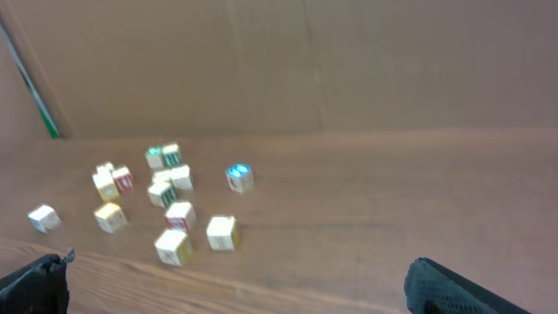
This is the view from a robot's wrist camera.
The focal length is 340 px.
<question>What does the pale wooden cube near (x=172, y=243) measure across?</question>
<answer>44 millimeters</answer>
